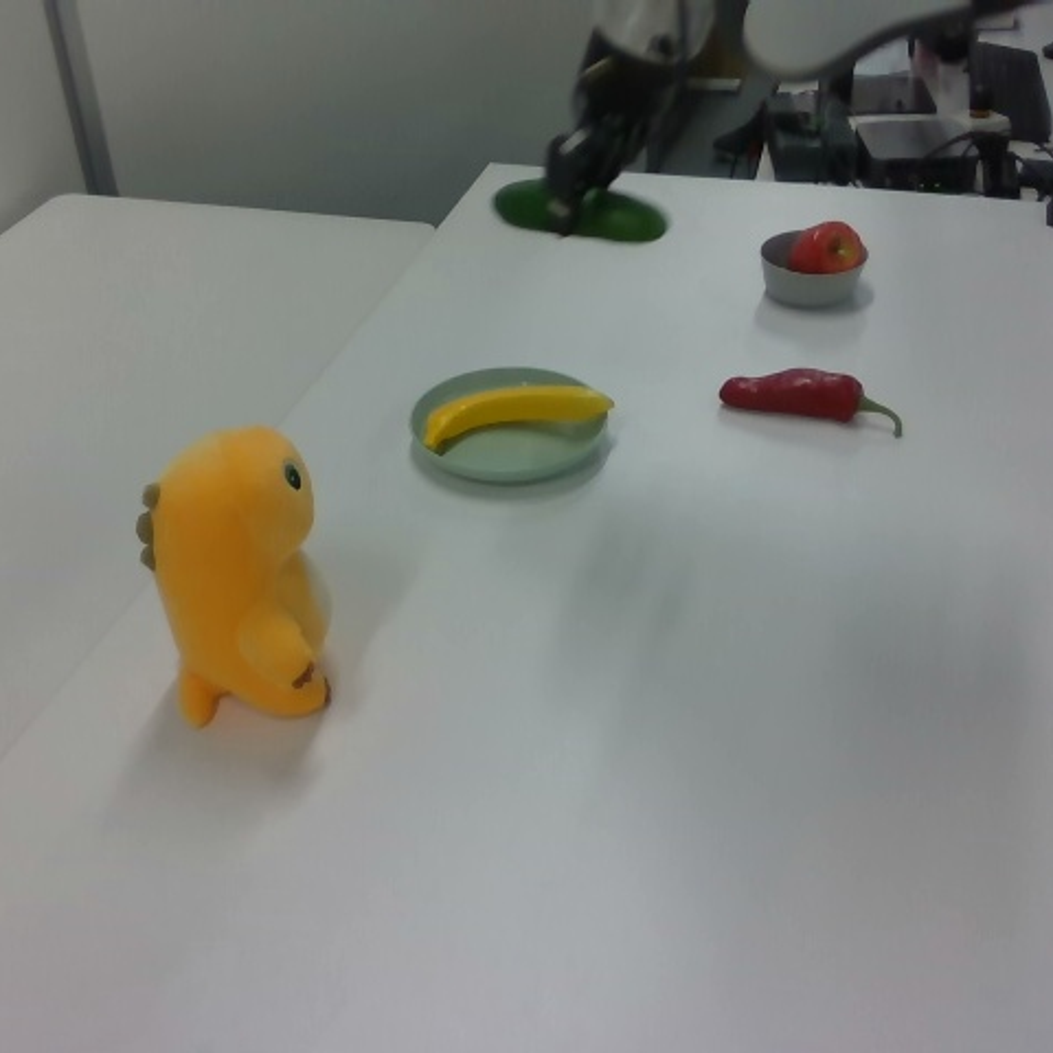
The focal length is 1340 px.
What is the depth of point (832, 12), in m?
0.826
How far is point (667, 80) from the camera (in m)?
0.997
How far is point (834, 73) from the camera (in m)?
0.866
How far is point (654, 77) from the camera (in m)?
0.991
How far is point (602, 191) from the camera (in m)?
1.131
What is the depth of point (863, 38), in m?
0.838
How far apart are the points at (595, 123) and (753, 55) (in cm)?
18.4
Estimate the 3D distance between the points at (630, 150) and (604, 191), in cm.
4.9
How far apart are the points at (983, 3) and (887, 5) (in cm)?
5.7
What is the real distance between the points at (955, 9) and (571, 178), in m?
0.306
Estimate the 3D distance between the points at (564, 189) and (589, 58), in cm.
9.9
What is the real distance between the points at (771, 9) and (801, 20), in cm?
2.0
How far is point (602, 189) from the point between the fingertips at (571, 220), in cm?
3.6
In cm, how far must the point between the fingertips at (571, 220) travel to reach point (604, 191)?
3.6
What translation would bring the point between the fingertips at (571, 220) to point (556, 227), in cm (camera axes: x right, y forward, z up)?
-1.6, -3.1, -1.2
